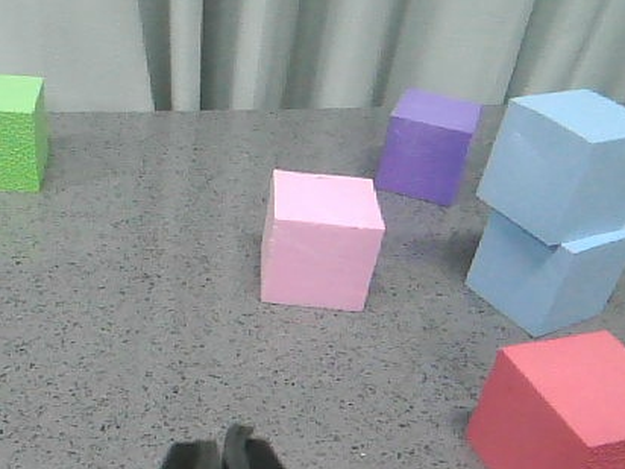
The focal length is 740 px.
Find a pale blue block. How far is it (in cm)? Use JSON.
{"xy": [572, 161], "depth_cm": 38.8}
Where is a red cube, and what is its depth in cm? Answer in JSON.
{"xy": [578, 430], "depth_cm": 30.3}
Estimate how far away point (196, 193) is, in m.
0.55
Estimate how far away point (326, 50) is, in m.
0.69
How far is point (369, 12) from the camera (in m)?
0.66
